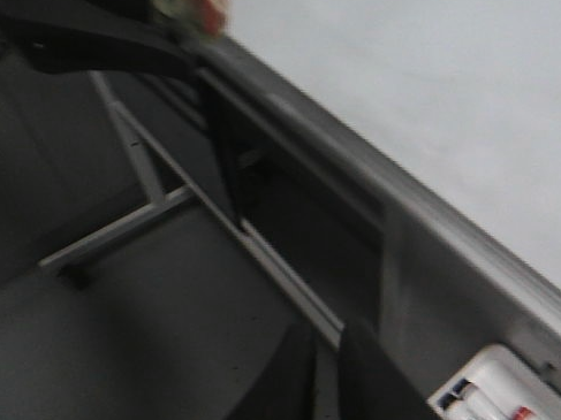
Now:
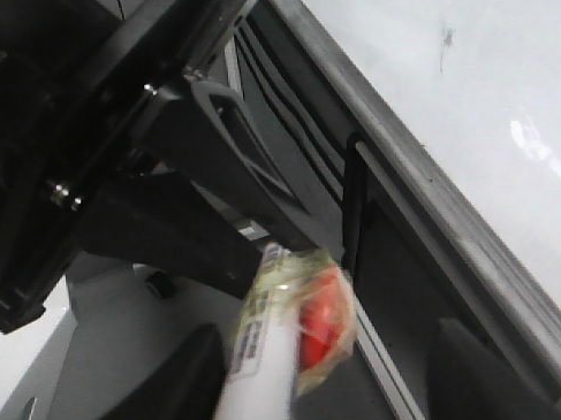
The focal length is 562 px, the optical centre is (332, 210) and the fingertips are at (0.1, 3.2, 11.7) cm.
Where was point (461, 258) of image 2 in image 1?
[269, 109]
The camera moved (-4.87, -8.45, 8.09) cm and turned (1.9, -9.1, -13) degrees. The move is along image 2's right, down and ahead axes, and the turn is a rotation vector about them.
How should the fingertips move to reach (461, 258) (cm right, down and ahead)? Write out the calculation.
Same point in image 1: (269, 109)
Lens distortion: small
Corrected for the turn = (269, 109) rotated by (-1.9, 9.1, 13) degrees = (380, 127)
Shift in y = 127 − 258 = -131 px
Pixels from centre = 127 − 210 = -83 px
Depth = (focal length × move down − pixels from centre × move ahead) / shift = (562 × (-8.45) − (-83) × 8.09) / (-131) = (-4748.9 − (-671.47)) / (-131) = -4077.43 / (-131) = 31.1 cm
Right of the camera = (x − centre x) × depth / focal length = (461 − 332) × 31.1 / 562 = 7.1 cm
Down from the camera = (y − centre y) × depth / focal length = (258 − 210) × 31.1 / 562 = 2.7 cm
Offset = (right, down, depth) − fingertips = (7.1, 2.7, 31.1) − (0.1, 3.2, 11.7) = (7.0, -0.5, 19.4) cm
Between the fingers? no
